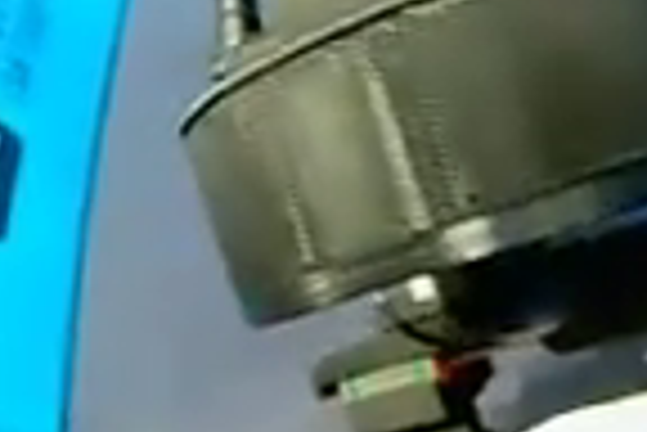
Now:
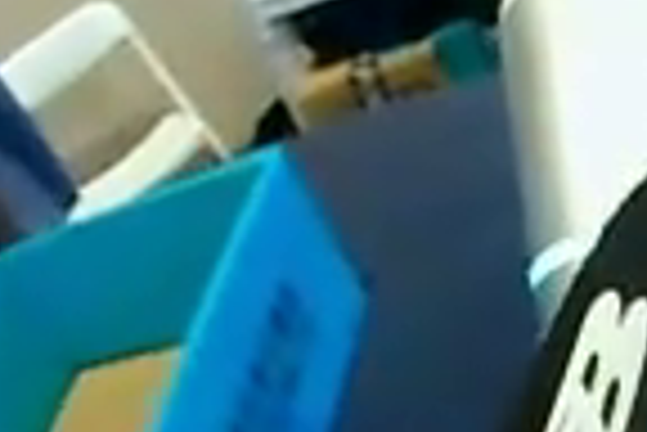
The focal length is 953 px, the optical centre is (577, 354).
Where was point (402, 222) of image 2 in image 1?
out of view
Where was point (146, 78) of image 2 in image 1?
out of view
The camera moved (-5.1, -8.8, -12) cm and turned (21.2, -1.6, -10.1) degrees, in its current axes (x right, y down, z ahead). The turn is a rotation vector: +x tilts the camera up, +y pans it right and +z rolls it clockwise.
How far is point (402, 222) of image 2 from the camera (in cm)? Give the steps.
Match in image 1: out of view, so can't triangulate
Depth: about 76.0 cm
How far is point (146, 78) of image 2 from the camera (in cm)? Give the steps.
Match in image 1: out of view, so can't triangulate
Depth: about 214.5 cm
